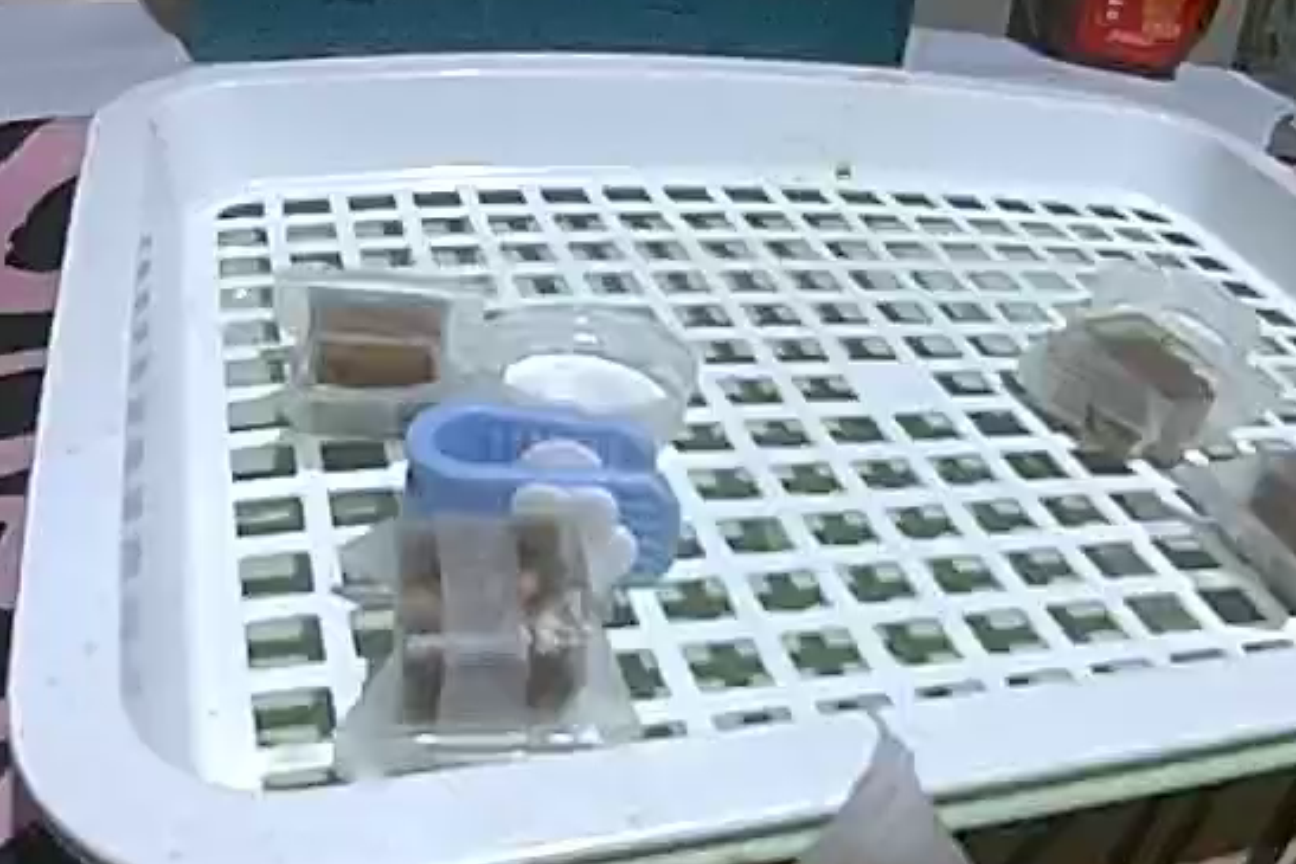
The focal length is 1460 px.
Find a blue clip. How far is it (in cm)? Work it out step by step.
Pixel: (484, 458)
Edge pixels: (409, 432), (682, 519)
Size in pixels = √((682 - 409)² + (519 - 432)²) = 287 px
True size ≈ 4.3 cm
Depth = focal length · true size / size in pixels = 1460 · 4.3 / 287 = 21.9 cm
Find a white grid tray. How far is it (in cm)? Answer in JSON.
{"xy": [851, 242], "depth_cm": 34.4}
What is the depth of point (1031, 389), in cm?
29.1
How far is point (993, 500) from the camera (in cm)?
26.2
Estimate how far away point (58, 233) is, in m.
0.308
